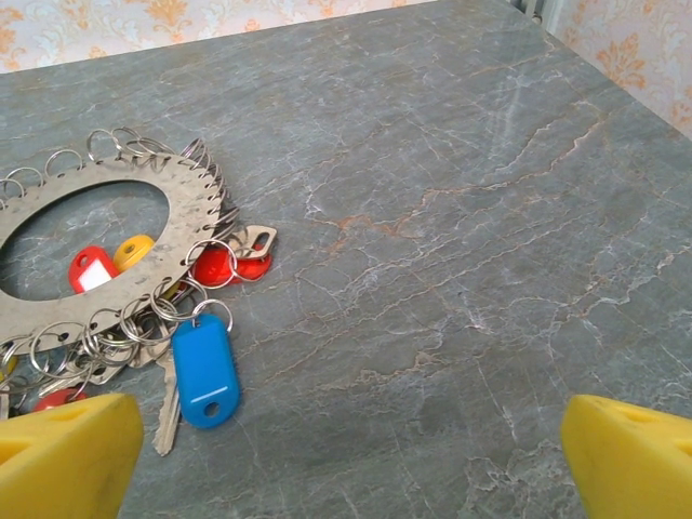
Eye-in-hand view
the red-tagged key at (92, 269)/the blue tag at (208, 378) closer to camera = the blue tag
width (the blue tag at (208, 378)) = 2.2cm
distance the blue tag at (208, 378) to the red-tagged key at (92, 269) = 8.7cm
